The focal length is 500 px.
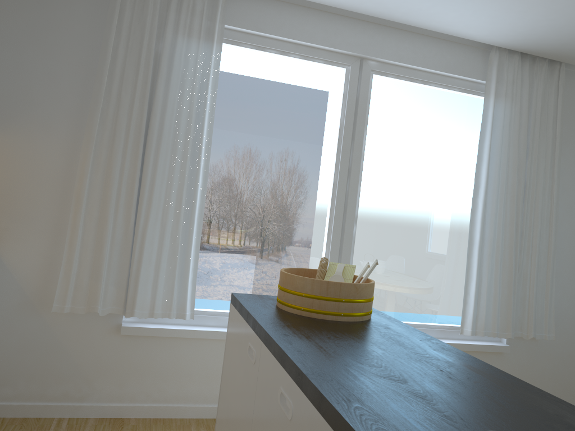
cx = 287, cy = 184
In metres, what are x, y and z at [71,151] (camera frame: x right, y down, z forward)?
(-1.27, -0.19, 2.91)

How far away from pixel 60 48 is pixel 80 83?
231mm

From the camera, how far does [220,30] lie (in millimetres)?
3152

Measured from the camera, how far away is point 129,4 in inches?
117

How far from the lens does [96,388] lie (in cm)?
291

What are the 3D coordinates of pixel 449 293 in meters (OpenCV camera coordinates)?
(1.20, 0.81, 3.67)

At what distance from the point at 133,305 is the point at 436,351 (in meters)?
1.90

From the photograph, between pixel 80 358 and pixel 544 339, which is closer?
pixel 80 358

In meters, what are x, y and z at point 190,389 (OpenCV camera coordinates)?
(-0.60, 1.26, 3.06)

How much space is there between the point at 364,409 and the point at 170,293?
2.14m

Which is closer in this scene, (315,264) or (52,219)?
(52,219)

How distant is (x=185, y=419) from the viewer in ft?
9.90

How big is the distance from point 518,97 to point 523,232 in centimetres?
100

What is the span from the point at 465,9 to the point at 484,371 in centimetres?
244

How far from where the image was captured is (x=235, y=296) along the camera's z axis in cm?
204

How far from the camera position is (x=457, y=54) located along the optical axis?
3.64m

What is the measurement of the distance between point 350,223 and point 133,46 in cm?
180

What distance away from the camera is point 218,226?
3.22m

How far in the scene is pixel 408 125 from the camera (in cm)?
362

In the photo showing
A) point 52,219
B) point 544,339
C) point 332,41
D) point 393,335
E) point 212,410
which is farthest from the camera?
point 544,339

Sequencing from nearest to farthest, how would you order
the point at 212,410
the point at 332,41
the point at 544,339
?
the point at 212,410
the point at 332,41
the point at 544,339

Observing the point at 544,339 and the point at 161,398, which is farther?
the point at 544,339

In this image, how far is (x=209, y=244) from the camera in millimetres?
3205
